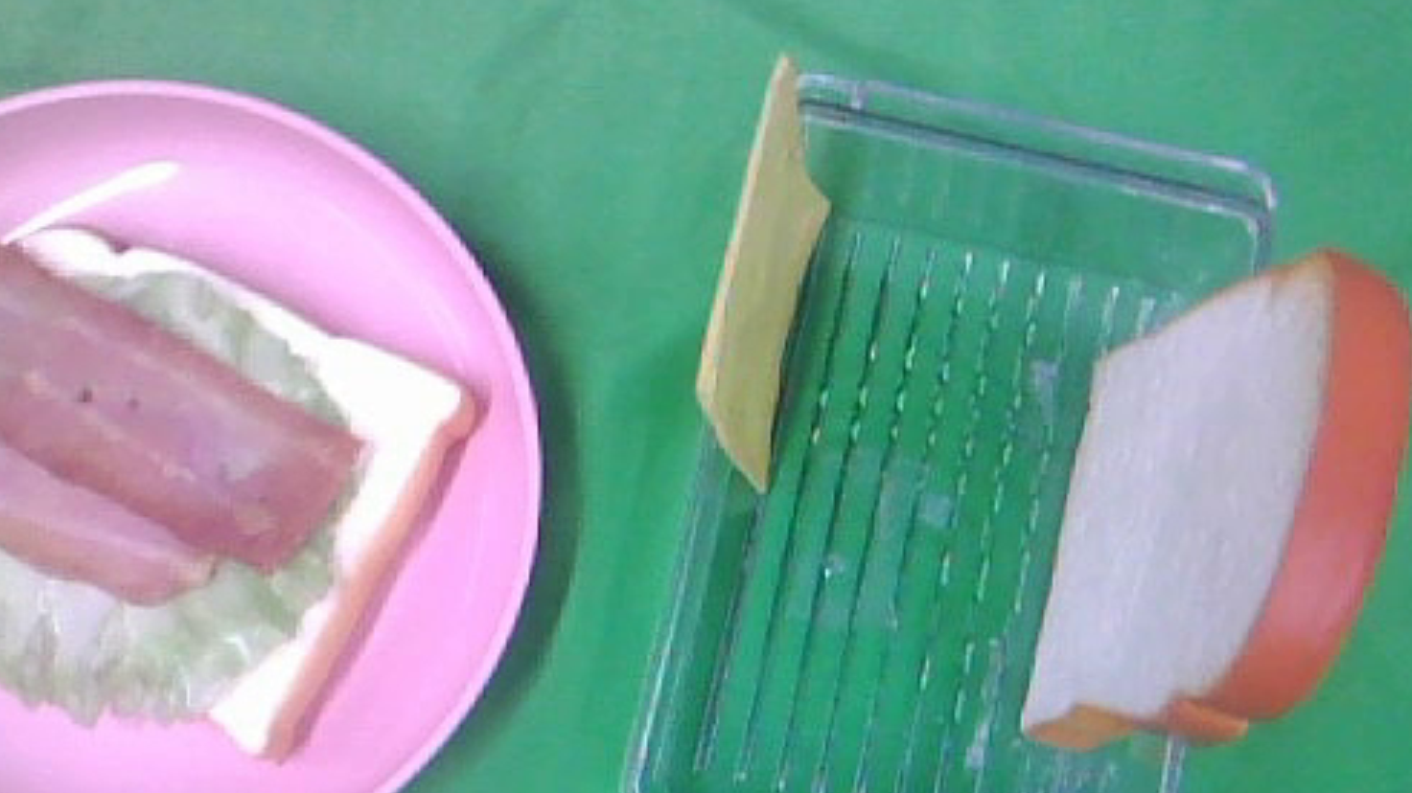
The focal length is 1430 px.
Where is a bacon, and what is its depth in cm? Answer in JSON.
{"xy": [107, 397], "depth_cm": 36.7}
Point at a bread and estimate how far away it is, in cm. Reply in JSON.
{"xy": [1238, 455], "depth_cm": 30.4}
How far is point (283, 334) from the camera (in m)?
0.380
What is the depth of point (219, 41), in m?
0.415
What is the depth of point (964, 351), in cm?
41.6
